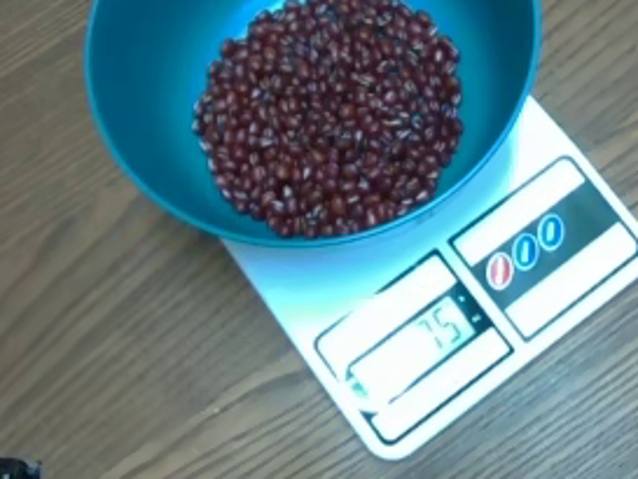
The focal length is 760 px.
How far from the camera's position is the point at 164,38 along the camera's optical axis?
330 mm

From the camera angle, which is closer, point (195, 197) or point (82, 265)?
point (195, 197)

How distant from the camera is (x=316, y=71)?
33.6 cm

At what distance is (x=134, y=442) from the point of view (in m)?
0.354

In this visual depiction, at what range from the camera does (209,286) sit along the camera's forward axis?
0.368m

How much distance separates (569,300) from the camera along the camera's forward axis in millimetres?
320

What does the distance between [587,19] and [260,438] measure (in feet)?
0.847

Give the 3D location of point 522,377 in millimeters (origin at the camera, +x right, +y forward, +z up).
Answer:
(90, 329, -61)

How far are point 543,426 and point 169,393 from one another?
16.9cm

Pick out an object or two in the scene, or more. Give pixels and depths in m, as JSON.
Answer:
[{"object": "white scale", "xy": [480, 290], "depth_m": 0.325}]

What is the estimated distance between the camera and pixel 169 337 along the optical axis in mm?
365

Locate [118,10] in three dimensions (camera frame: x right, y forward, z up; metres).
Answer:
(-0.076, 0.303, 0.088)

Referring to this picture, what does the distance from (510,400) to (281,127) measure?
15.6 centimetres

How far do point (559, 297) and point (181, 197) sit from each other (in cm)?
16.3

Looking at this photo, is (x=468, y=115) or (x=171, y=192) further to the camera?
(x=468, y=115)

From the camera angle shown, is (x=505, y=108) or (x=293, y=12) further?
(x=293, y=12)

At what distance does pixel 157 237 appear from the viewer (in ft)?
1.247

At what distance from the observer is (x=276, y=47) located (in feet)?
1.126
